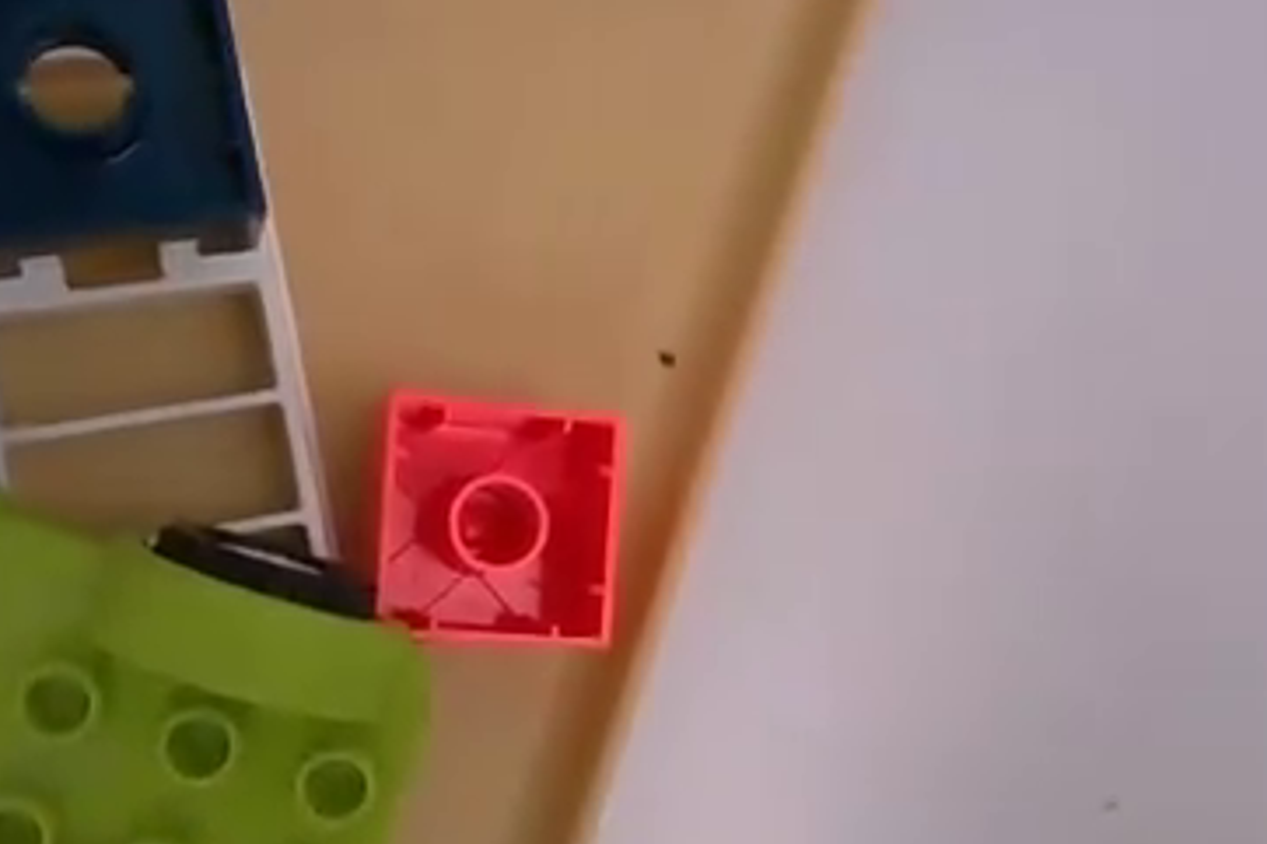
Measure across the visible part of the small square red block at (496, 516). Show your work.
True size ≈ 3.2 cm
Edges: (490, 641), (502, 403)
Size in pixels = sqrt((502 - 490)^2 + (641 - 403)^2) = 238 px
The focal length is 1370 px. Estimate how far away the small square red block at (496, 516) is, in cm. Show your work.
Distance from the camera = focal length * true size / size in pixels = 1370 * 3.2 / 238 = 18.4 cm
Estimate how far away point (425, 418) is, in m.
0.181
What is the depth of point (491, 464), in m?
0.185
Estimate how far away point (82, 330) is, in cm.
18.1
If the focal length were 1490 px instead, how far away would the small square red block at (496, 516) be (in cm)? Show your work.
Distance from the camera = focal length * true size / size in pixels = 1490 * 3.2 / 238 = 20.0 cm
